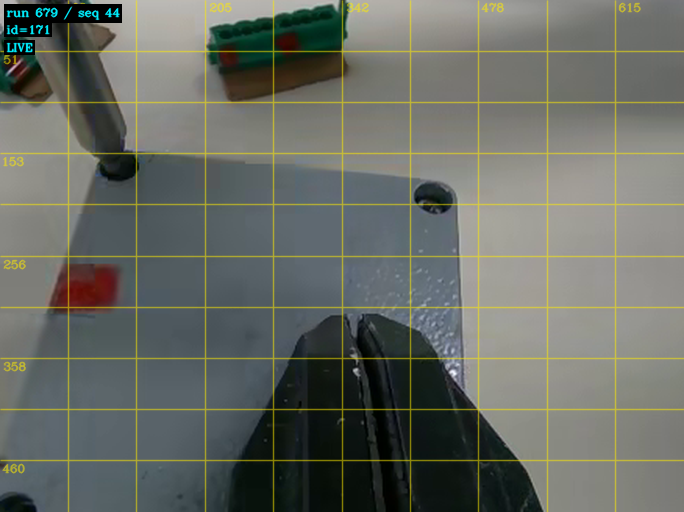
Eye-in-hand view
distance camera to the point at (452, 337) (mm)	103
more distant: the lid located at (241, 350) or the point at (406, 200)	point at (406, 200)
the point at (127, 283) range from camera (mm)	101
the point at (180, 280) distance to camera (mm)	102
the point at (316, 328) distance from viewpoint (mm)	97
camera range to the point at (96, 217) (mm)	107
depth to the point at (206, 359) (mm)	95
